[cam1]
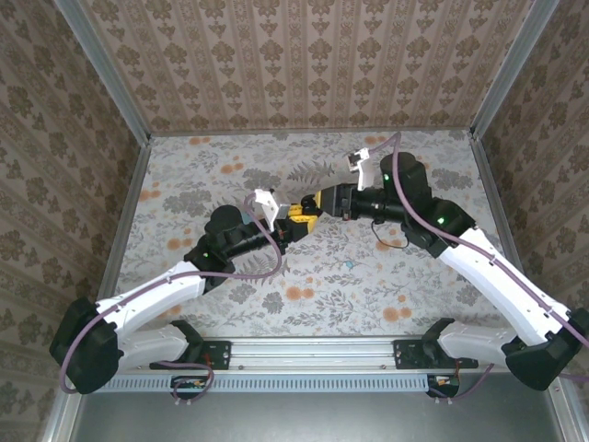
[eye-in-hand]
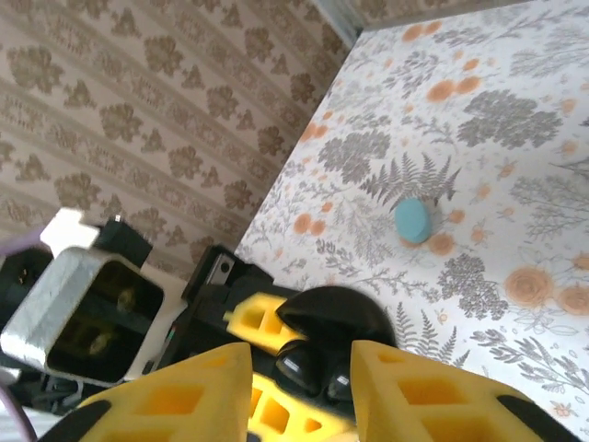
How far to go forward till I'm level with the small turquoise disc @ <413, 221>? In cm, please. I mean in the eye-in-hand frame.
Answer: 34.3 cm
